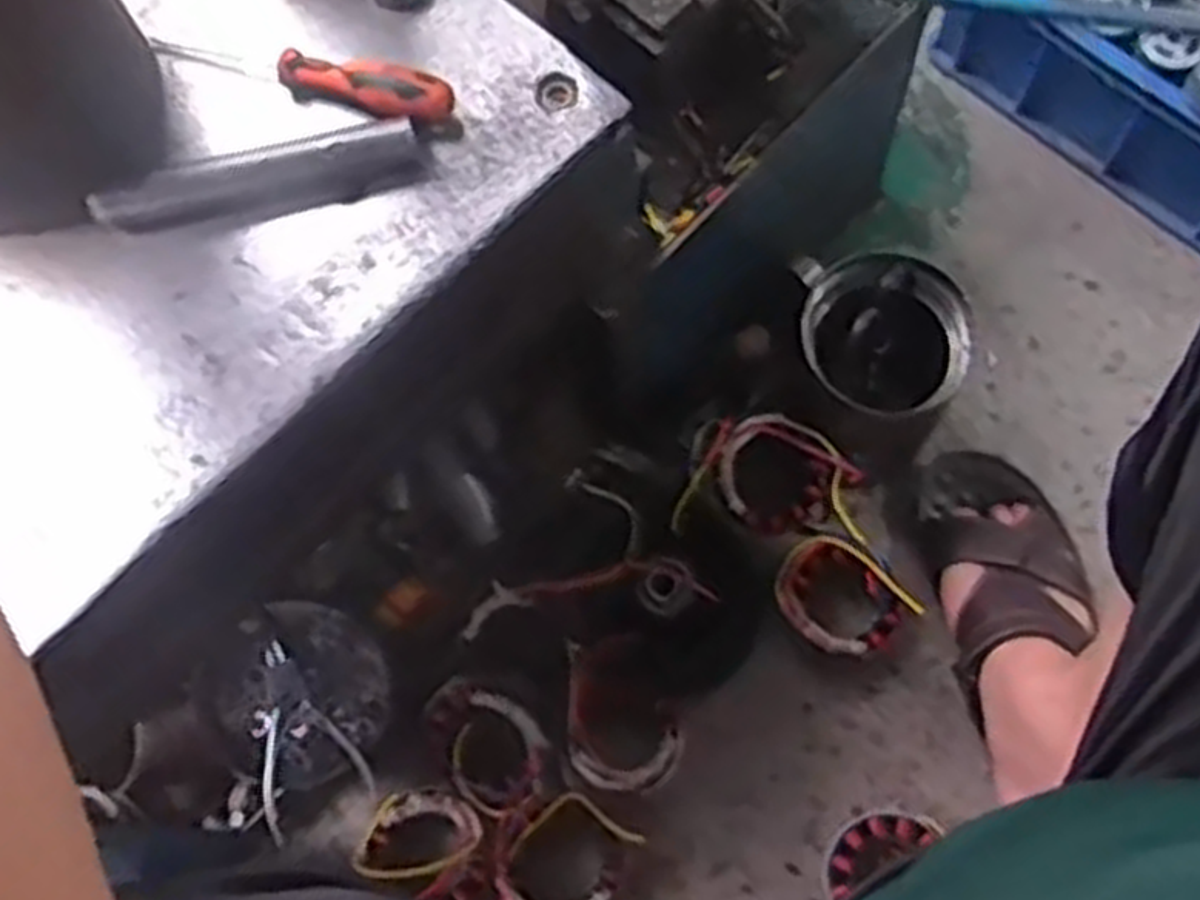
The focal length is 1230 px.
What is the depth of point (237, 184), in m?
0.537
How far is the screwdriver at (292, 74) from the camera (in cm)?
56.8
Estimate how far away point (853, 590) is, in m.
0.892
